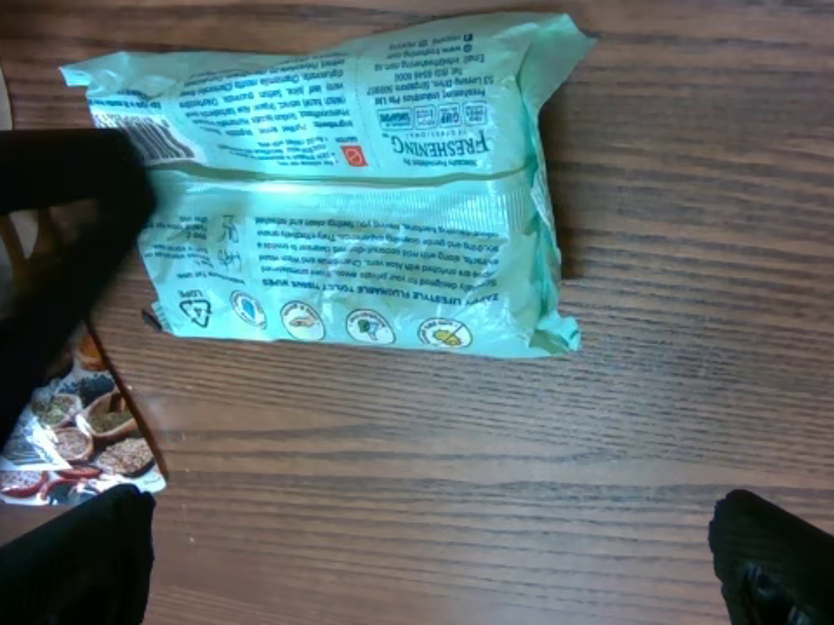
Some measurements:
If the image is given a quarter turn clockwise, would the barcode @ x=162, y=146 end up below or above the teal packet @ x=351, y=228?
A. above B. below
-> A
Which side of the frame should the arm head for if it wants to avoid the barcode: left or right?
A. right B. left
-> A
